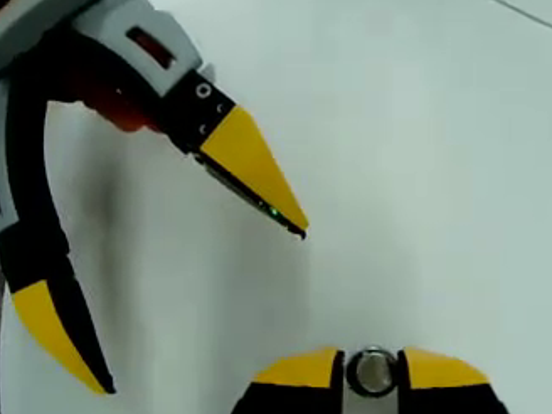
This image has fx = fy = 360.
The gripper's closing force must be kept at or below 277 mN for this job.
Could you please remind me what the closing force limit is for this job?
277 mN
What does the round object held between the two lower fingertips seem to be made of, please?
It seems to be made of metal.
What distance separates the point at (382, 317) from the camera? Give it in inches.
5.8 inches
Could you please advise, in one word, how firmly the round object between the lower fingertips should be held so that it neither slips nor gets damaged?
Moderately
I'm trying to figure out how much farther back the table at (366, 21) is than the point at (302, 248). Any idea? Give it in inches.
2.3 inches
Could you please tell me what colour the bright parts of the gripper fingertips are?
The bright parts of the fingertips are yellow.
